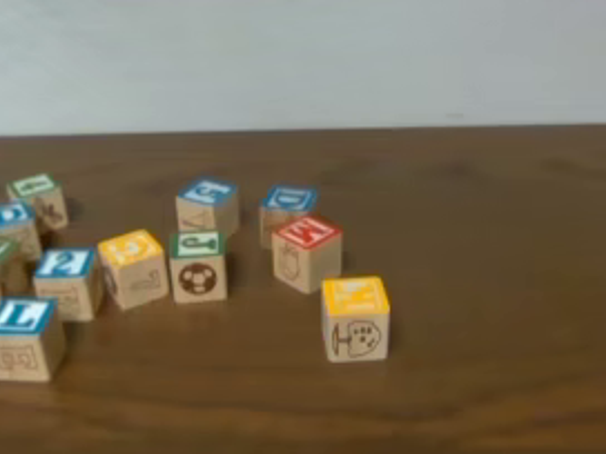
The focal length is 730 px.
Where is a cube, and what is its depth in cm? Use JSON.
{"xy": [23, 339], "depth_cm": 34.7}
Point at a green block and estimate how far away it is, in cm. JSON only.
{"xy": [197, 243], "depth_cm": 40.7}
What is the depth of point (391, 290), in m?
0.412
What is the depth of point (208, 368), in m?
0.363
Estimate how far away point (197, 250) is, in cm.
40.0
